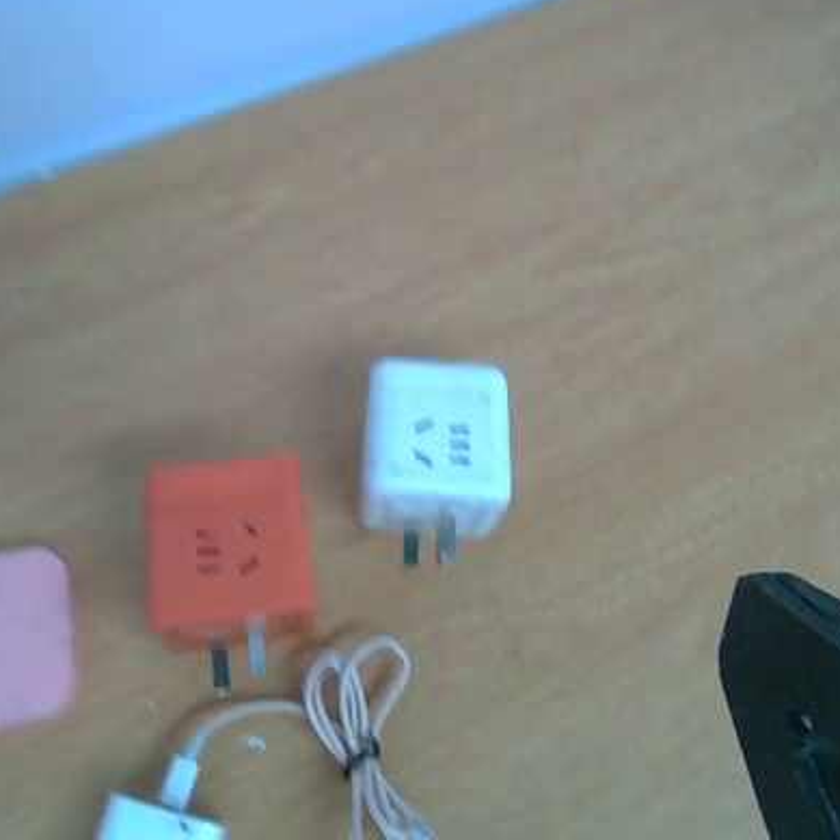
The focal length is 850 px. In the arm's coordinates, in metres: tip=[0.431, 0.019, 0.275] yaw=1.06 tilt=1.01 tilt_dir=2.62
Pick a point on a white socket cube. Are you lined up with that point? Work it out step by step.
White socket cube: at (437, 439)
Where the gripper would land if lowered vertically: (318, 775)
Gap right in the image ≈ 0.044 m
Gap up in the image ≈ 0.114 m
Image right, in the arm's axes = (cos(yaw), sin(yaw)) = (cos(1.06), sin(1.06)) = (0.489, 0.872)
Image up, in the arm's axes = (-sin(yaw), cos(yaw)) = (-0.872, 0.489)
Move = gap right × image right + gap up × image up = 0.044 × (0.489, 0.872) + 0.114 × (-0.872, 0.489) = (-0.078, 0.094) m
New position = tip + move = (0.431, 0.019) + (-0.078, 0.094) = (0.353, 0.113) m
Distance to move = √((-0.078)² + 0.094²) = 0.122 m
Lined up (within 0.02 m)? 0.122 ≥ 0.02, so no
